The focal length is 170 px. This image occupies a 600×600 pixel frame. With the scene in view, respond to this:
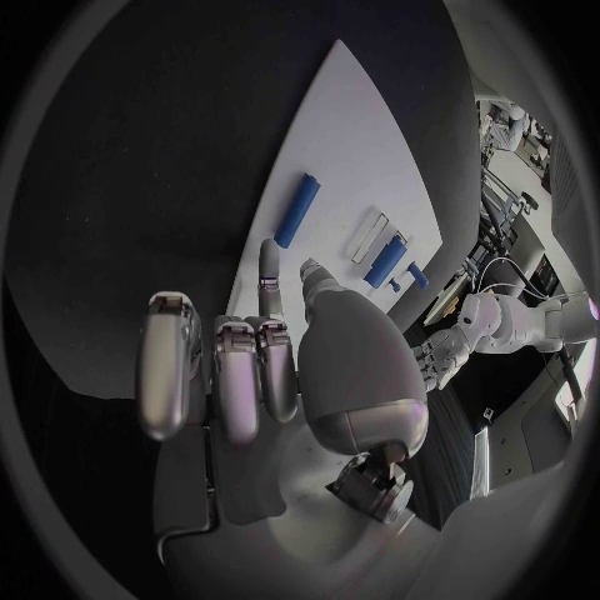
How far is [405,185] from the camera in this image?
0.155 metres

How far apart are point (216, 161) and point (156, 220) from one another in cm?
5.7

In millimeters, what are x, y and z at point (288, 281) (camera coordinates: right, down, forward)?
(-9, -15, 183)

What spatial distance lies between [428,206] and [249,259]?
26.0 centimetres

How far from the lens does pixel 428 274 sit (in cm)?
37.6

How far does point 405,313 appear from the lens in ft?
1.645

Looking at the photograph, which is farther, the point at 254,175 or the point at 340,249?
the point at 340,249

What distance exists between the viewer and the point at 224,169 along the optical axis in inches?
3.77

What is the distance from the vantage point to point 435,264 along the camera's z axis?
36.2 cm

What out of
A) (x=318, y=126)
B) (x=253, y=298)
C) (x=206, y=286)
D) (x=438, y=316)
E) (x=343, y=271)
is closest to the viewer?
(x=318, y=126)

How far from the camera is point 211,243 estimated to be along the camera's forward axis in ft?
0.414

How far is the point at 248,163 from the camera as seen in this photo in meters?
0.099

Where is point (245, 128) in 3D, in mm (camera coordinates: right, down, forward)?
(-32, -88, 84)

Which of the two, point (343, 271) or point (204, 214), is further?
point (343, 271)

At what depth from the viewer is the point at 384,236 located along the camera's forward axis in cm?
17.5

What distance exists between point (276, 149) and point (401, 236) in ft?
0.550

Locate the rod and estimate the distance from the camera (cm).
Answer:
(296, 210), 11.8 cm

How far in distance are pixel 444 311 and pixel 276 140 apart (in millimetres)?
2126
